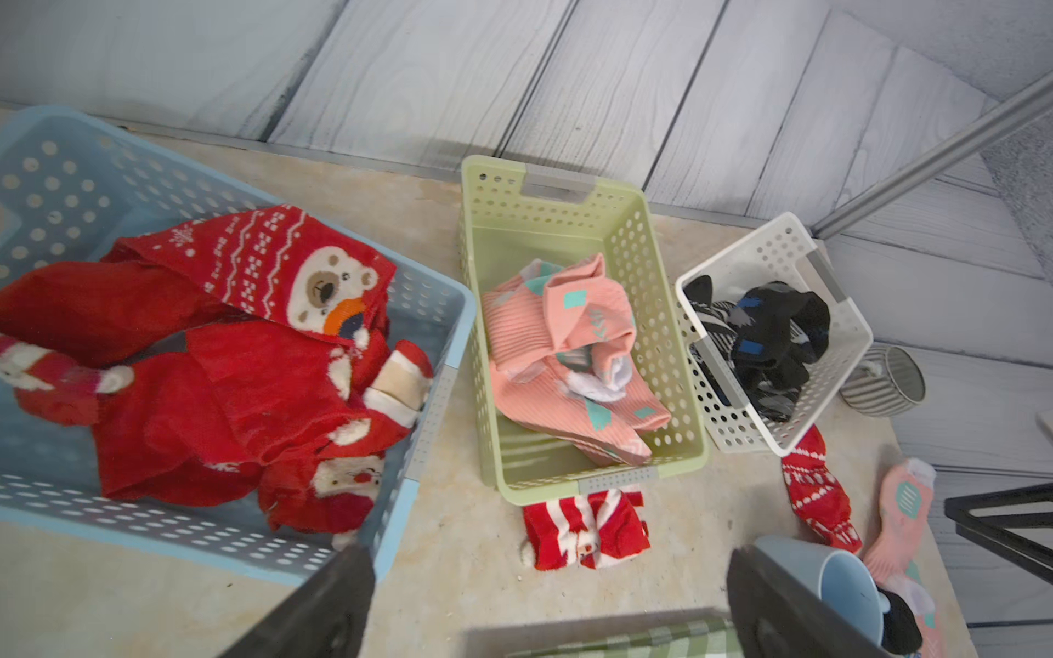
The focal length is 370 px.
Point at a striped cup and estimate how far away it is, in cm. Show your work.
Pixel: (884, 381)
Opposite edges: (865, 415), (910, 355)
Apparent size = √((910 - 865)² + (415 - 355)²) = 75 px
Physical size ≈ 10.9 cm
Distance from the camera = focal length × physical size / apparent size = 370 × 10.9 / 75 = 53.8 cm
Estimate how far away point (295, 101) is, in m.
0.343
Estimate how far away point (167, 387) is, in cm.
24.2
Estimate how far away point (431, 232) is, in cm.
39.6
